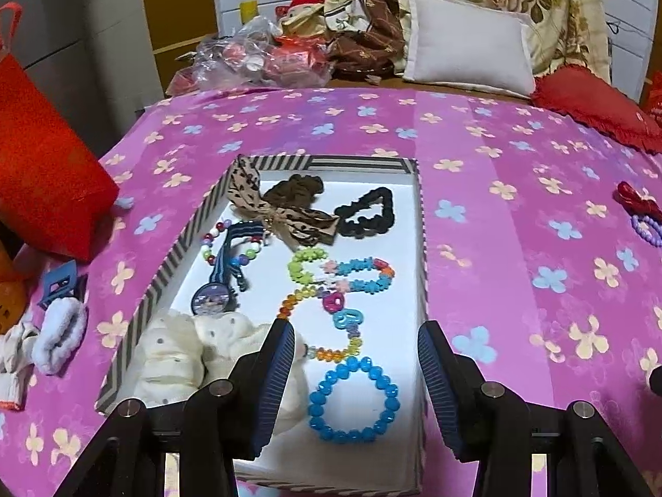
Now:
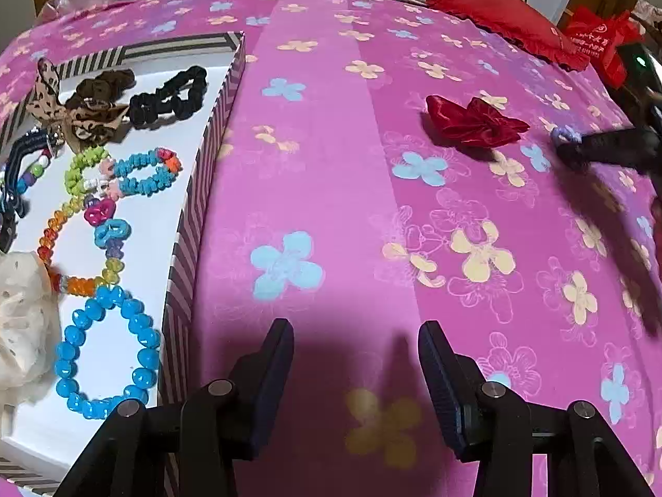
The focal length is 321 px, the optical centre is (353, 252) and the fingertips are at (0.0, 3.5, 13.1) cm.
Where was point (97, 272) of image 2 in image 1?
[343, 346]
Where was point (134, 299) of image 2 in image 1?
[377, 366]
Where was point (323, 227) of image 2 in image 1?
[494, 323]
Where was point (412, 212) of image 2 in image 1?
[546, 313]
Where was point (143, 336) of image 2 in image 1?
[388, 391]
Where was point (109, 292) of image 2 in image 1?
[358, 361]
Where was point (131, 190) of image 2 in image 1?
[358, 288]
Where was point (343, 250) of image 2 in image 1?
[507, 339]
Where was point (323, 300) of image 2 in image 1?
[496, 370]
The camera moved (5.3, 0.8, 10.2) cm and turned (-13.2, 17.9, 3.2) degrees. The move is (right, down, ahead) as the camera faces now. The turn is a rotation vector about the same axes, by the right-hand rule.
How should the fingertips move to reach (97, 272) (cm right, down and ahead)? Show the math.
Match in image 1: (343, 346)
Lens distortion: too large to triangulate
Depth by eye ≈ 12.9 cm
Right of the camera ≈ -13.5 cm
Down from the camera ≈ 1.0 cm
Offset = (right, down, depth) − fingertips = (-13.5, 1.0, 12.9) − (0.0, 3.5, 13.1) = (-13.5, -2.5, -0.2) cm
Would closing now pinch that exact spot? no
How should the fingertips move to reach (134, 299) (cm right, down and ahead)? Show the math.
Match in image 1: (377, 366)
Lens distortion: too large to triangulate
Depth by eye ≈ 12.5 cm
Right of the camera ≈ -10.4 cm
Down from the camera ≈ 2.2 cm
Offset = (right, down, depth) − fingertips = (-10.4, 2.2, 12.5) − (0.0, 3.5, 13.1) = (-10.4, -1.3, -0.6) cm
Would closing now pinch that exact spot? no
